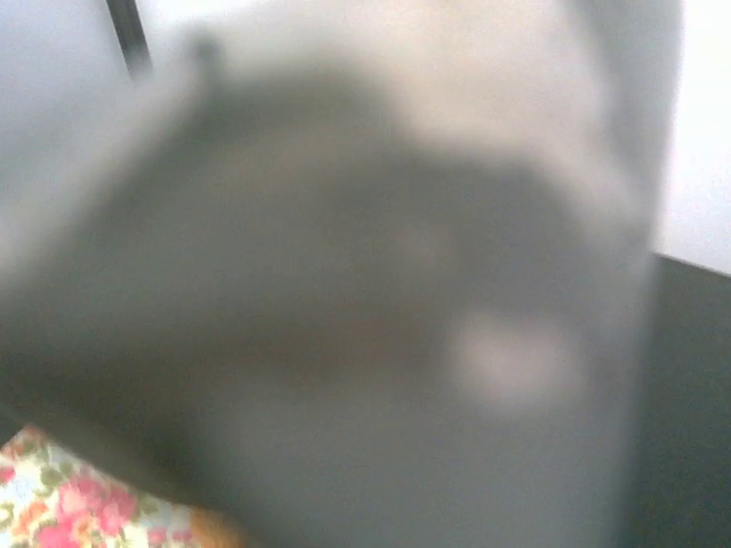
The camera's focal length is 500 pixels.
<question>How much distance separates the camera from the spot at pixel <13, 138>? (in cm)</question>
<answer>69.7 centimetres.</answer>
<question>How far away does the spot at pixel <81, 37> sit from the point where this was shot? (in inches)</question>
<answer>28.8 inches.</answer>
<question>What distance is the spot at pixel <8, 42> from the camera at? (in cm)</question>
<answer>65.3 centimetres.</answer>
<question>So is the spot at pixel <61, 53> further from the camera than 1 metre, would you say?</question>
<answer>No.</answer>
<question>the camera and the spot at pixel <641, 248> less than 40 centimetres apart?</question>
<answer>No.</answer>
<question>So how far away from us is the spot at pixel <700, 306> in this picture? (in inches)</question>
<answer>19.6 inches.</answer>
